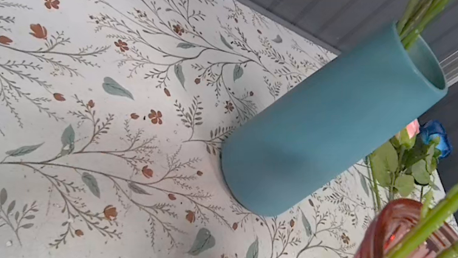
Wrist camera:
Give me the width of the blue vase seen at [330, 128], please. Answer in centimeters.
8.3 centimeters.
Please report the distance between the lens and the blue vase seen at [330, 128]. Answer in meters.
0.346 meters.
